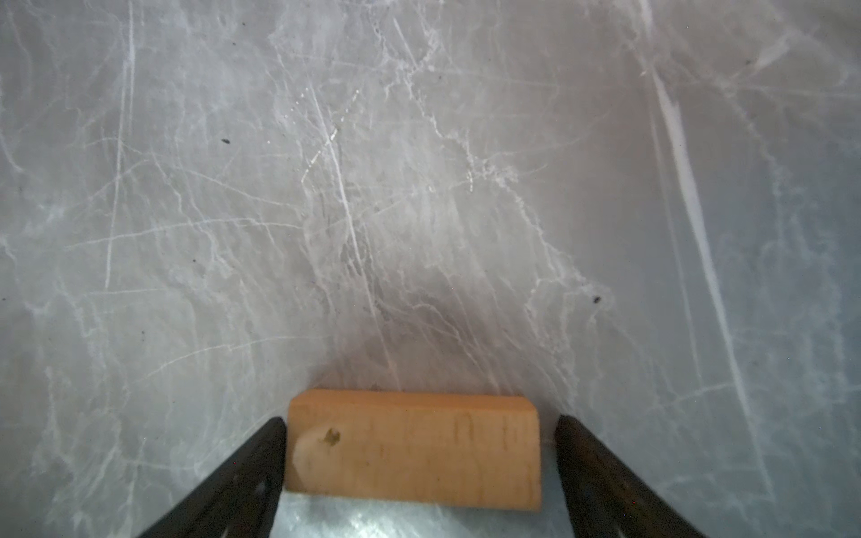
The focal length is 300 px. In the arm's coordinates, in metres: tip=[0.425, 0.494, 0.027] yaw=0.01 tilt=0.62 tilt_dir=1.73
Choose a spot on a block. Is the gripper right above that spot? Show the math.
Block: at (413, 449)
Spot straight below the gripper: (417, 433)
Offset right in the image ~ -0.001 m
Offset up in the image ~ -0.003 m
Image right, in the arm's axes = (cos(yaw), sin(yaw)) = (cos(0.01), sin(0.01)) = (1.000, 0.010)
Image up, in the arm's axes = (-sin(yaw), cos(yaw)) = (-0.010, 1.000)
Move = offset right * image right + offset up * image up = -0.001 * (1.000, 0.010) + (-0.003) * (-0.010, 1.000) = (-0.001, -0.003) m
Target = tip + move = (0.425, 0.494) + (-0.001, -0.003) = (0.424, 0.491) m
Distance to move = sqrt((-0.001)**2 + (-0.003)**2) = 0.003 m
Lined up (within 0.02 m)? 0.003 < 0.02, so yes
